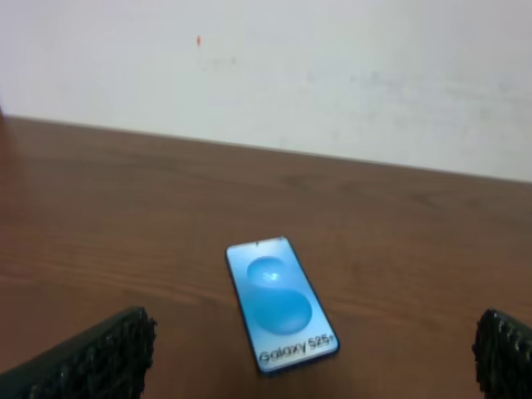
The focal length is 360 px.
sensor-to-phone located at (288, 327) distance (cm) ... 32
the phone located at (288, 327) width (cm) ... 7
